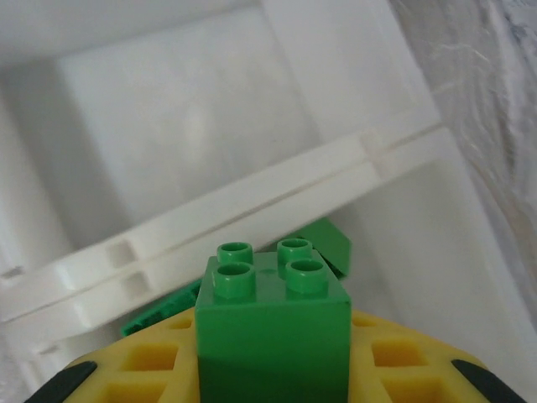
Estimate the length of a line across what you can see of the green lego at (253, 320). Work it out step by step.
Actual size ≈ 3.0 cm
Edge pixels: (195, 321), (350, 320)
Size in pixels = √((350 - 195)² + (321 - 320)²) = 155 px
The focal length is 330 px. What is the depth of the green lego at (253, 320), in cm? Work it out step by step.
Depth = focal length · actual size / size in pixels = 330 · 3.0 / 155 = 6.4 cm
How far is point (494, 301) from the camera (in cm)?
12.4
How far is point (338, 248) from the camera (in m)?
0.165
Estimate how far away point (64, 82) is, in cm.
16.1
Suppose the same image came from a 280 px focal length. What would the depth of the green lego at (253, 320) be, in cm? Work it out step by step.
Depth = focal length · actual size / size in pixels = 280 · 3.0 / 155 = 5.4 cm
